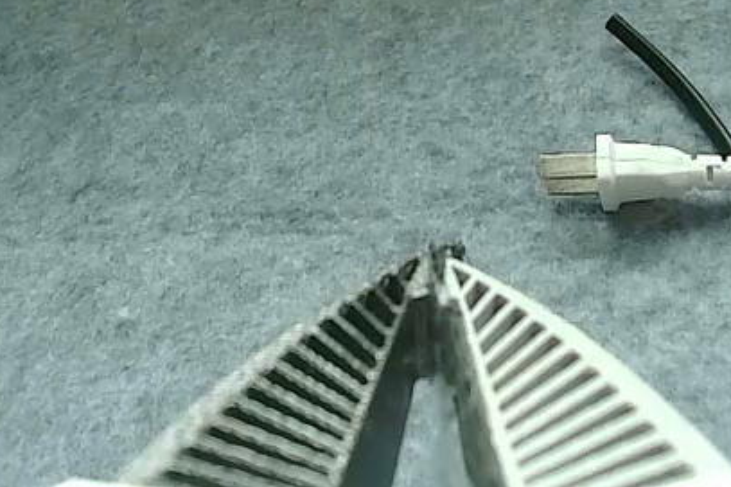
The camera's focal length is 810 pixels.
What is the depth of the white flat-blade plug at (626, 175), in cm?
20.1
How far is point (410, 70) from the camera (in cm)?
27.1
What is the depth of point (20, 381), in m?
0.239
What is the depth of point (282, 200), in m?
0.253
